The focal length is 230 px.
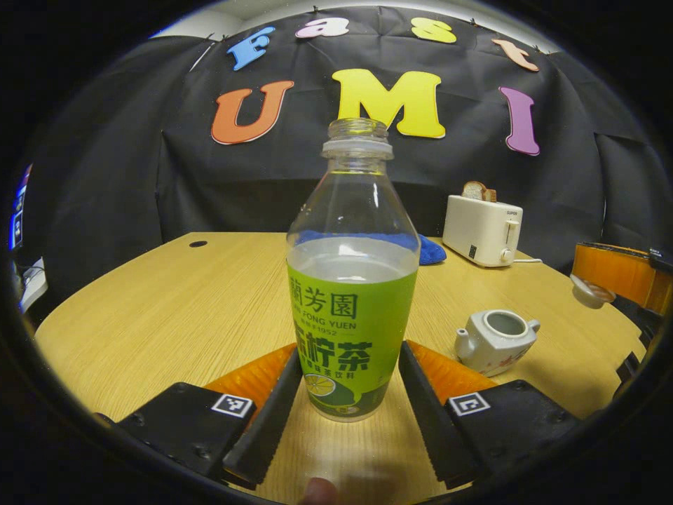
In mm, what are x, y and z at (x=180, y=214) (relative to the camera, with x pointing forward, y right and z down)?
(653, -561, -155)

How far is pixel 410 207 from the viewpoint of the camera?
59.1 cm

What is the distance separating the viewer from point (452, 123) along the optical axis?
0.485 m

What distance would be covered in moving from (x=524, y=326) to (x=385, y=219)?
17.0 cm

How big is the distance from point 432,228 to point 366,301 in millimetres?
602

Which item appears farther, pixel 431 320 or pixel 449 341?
pixel 431 320

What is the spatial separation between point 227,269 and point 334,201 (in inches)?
13.93

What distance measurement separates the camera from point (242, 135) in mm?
568

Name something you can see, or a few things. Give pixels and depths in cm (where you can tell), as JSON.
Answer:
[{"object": "white toaster", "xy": [481, 230], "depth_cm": 38.9}, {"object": "small white lid", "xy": [589, 290]}, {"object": "small white ceramic teapot", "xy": [496, 340], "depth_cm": 12.5}, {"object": "green label", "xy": [353, 294], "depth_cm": 8.5}, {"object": "light wooden table", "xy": [182, 308], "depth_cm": 24.2}, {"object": "blue cloth", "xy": [430, 250], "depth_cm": 44.8}]

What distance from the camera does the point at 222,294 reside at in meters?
0.291

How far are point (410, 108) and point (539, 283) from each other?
611 mm

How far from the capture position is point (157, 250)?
46.1 centimetres

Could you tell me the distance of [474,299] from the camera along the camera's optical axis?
28.9 cm

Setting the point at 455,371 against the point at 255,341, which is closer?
the point at 455,371

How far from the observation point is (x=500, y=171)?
518 millimetres

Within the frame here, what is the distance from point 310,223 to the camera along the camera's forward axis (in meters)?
0.092

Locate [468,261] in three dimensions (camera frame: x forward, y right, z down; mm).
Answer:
(447, 300, 21)

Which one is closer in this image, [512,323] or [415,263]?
[415,263]
